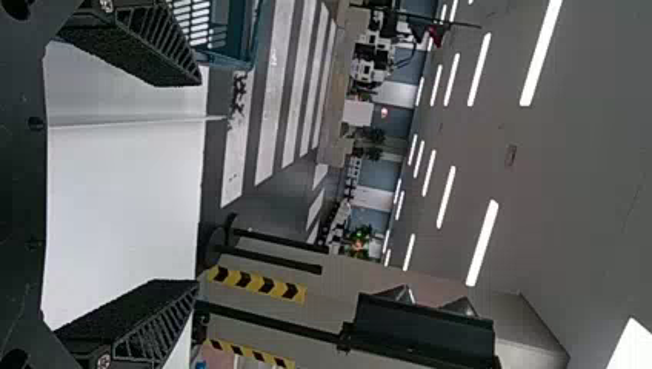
The estimated depth of the surface at 362,263 from the camera is ten feet.
By my estimate, the surface at 614,311 is seven feet from the camera.
When the surface at 312,169 and the surface at 93,262 are compared by distance to the camera, the closer is the surface at 93,262.
By my estimate, the surface at 646,163 is seven feet from the camera.
Taking depth into account, the surface at 537,93 and the surface at 93,262 are fourteen feet apart.
Of the two, the surface at 19,122 and the surface at 537,93, the one nearest the camera is the surface at 19,122.
The surface at 362,263 and the surface at 19,122 are ten feet apart.
The direct distance between the surface at 614,311 and the surface at 312,169 works out to seventeen feet.
